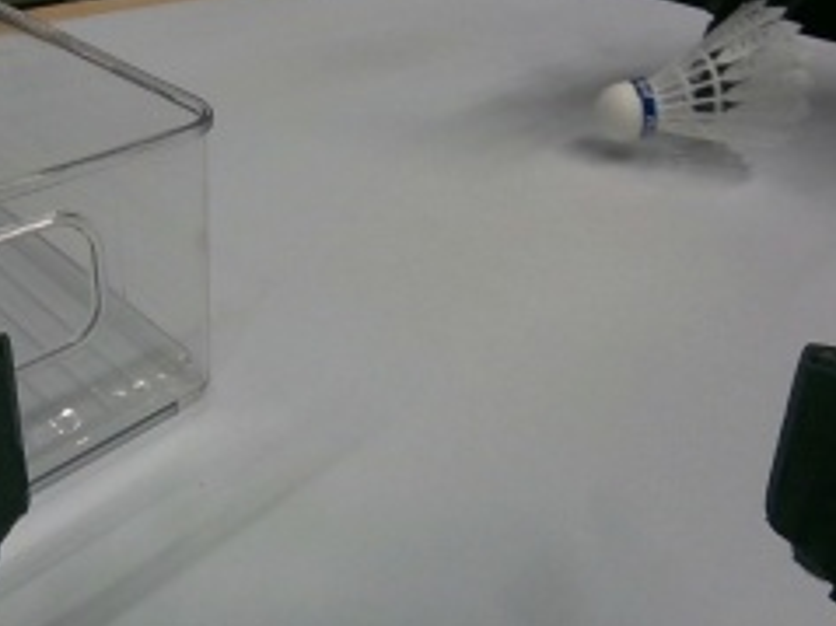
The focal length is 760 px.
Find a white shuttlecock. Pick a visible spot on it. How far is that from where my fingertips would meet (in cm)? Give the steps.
Where the fingertips would meet: at (390, 390), depth ≈ 11.4 cm
White shuttlecock: at (729, 96), depth ≈ 32.6 cm
Ahead = object depth - fingertip depth = 32.6 - 11.4 = 21.2 cm
Right of the fingertips ≈ 16.5 cm
Down from the fingertips ≈ -11.3 cm
Distance = √(ahead² + right² + down²) = √(21.2² + 16.5² + (-11.3)²) = 29.1 cm
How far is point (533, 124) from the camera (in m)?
0.378
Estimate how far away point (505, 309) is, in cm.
25.2
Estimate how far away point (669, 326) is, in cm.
25.1
